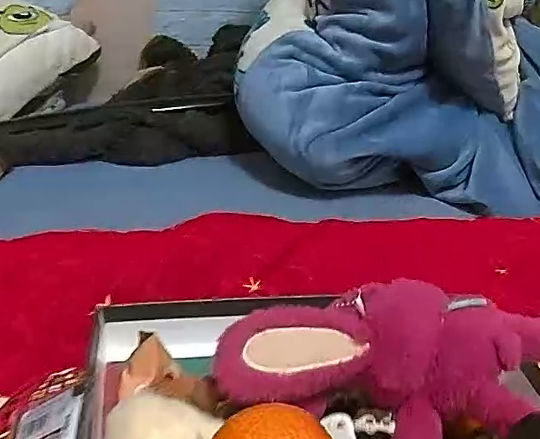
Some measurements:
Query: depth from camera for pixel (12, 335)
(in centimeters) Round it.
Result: Around 35 cm.
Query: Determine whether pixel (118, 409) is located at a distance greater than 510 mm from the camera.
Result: no
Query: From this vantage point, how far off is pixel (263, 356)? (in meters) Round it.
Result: Roughly 0.26 m from the viewpoint.
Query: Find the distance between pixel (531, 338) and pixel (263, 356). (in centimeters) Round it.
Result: ~16 cm
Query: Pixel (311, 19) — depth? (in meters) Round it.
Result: That's 0.73 m.
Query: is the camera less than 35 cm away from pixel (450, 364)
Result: yes
